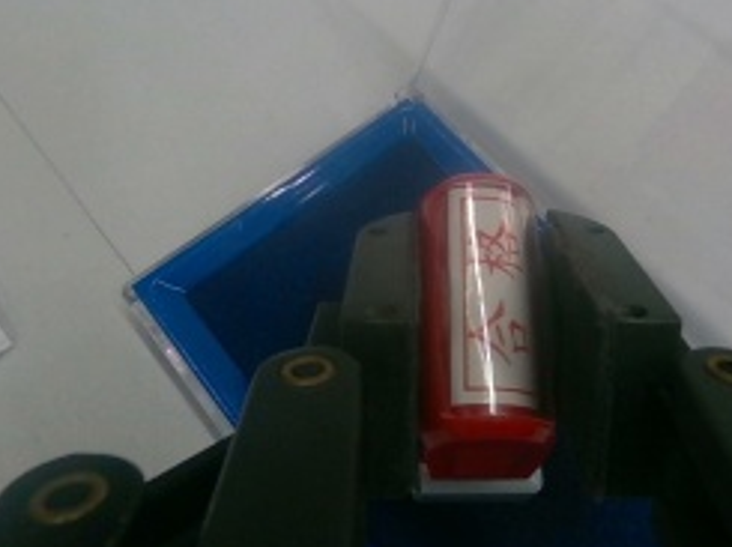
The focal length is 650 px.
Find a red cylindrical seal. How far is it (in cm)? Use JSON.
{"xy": [488, 431], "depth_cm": 8.4}
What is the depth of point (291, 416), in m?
0.063
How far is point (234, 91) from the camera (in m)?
0.187
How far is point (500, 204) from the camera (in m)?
0.101
